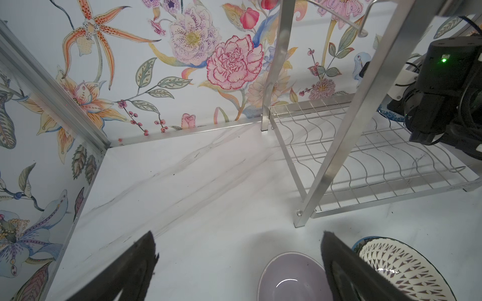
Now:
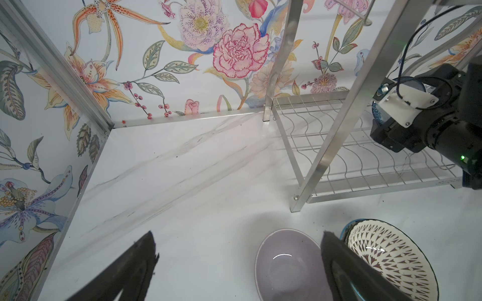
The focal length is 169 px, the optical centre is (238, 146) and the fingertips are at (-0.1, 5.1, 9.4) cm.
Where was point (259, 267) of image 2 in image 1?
[262, 295]
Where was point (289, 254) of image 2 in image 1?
[295, 279]
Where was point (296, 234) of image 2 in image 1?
[301, 258]
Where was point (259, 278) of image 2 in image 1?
out of view
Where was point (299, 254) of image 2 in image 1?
[304, 278]
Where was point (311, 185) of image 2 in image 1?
[316, 198]
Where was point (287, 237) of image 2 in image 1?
[291, 261]
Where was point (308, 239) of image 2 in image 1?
[314, 263]
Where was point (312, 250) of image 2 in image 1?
[318, 273]
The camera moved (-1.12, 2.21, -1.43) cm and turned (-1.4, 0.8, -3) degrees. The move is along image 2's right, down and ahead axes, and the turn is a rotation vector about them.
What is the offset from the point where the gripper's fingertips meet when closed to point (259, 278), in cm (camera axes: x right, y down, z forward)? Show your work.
Same point in image 1: out of view, so can't triangulate
Estimated depth ~ 27.1 cm
Right of the camera ~ 3.4 cm
Down from the camera ~ 19.8 cm
From the fingertips = (right, down, depth) - fingertips = (3.4, 19.8, 27.1) - (-0.1, 5.1, 9.4) = (3.5, 14.7, 17.7) cm
If I closed now, would that point be between the fingertips? no
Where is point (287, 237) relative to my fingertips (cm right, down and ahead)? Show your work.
Same point in image 1: (291, 261)
Lens distortion: small, but non-square pixels can throw off triangulation
Estimated depth ~ 29.0 cm
Right of the camera ~ 8.3 cm
Down from the camera ~ 14.7 cm
From the fingertips = (right, down, depth) - fingertips = (8.3, 14.7, 29.0) - (-0.1, 5.1, 9.4) = (8.4, 9.6, 19.6) cm
If I closed now, would that point be between the fingertips? no
